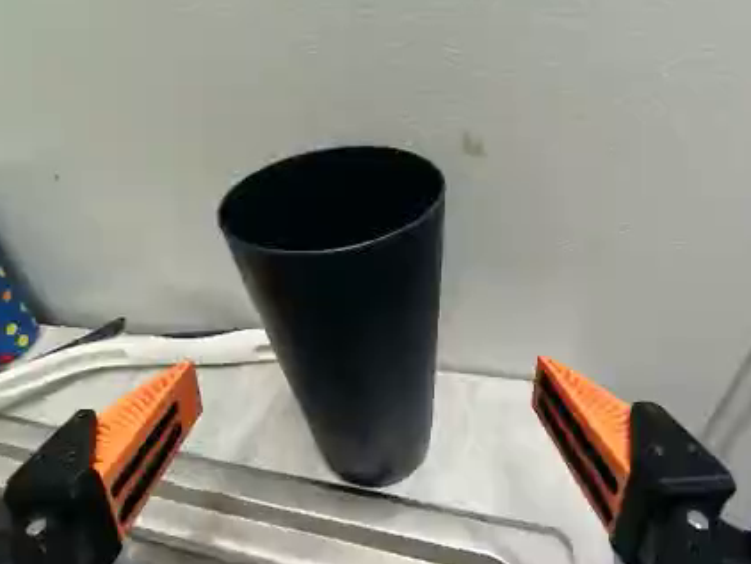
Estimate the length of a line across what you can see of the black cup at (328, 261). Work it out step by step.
Actual size ≈ 15.5 cm
Edges: (320, 448), (334, 148)
Size in pixels = √((334 − 320)² + (448 − 148)²) = 300 px
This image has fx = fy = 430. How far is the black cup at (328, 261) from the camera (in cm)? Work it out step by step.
Distance from the camera = focal length × actual size / size in pixels = 430 × 15.5 / 300 = 22.2 cm
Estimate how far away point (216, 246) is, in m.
0.289
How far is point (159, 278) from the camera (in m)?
0.325
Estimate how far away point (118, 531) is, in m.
0.122
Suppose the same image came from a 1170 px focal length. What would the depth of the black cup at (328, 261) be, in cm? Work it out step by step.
Distance from the camera = focal length × actual size / size in pixels = 1170 × 15.5 / 300 = 60.5 cm
